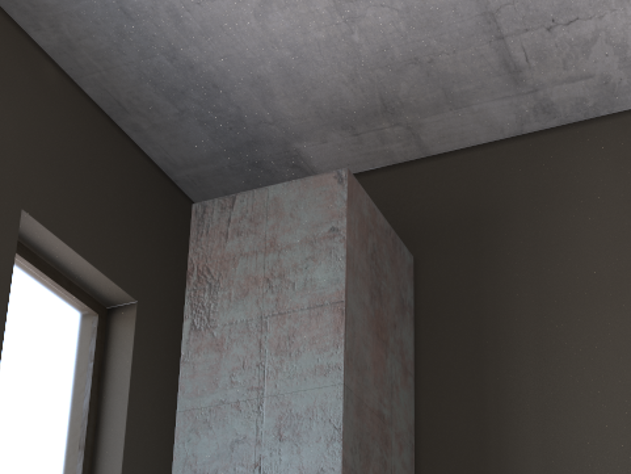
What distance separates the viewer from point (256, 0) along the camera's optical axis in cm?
538

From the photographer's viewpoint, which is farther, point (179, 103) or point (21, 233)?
point (179, 103)

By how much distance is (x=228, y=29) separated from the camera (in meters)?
5.54

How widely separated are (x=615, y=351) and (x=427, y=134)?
158 cm

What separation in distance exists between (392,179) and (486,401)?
1.45 m

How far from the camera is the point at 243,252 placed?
5.36 metres

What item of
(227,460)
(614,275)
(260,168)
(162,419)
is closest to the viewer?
(227,460)

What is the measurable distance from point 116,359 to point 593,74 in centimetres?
269

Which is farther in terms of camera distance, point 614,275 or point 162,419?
point 162,419

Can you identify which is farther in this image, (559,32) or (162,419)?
(162,419)

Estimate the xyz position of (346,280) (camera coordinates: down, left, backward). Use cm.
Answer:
(19, -14, -505)

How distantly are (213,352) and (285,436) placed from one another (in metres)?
0.59

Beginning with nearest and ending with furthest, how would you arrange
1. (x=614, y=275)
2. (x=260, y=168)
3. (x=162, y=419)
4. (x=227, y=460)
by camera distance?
1. (x=227, y=460)
2. (x=614, y=275)
3. (x=162, y=419)
4. (x=260, y=168)

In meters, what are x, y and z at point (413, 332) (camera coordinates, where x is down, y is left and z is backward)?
(0.47, -0.48, -5.72)

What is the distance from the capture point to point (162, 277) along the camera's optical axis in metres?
6.20

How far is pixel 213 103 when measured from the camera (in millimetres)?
5978

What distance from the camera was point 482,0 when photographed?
5.29 meters

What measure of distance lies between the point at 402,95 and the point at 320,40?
0.53 metres

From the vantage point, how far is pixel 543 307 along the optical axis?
5.47 meters

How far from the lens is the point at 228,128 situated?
614 cm

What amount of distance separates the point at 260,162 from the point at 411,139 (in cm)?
82

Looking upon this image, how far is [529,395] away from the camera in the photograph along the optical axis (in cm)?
527

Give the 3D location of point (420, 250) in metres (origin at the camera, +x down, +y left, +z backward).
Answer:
(0.07, -0.53, -5.96)
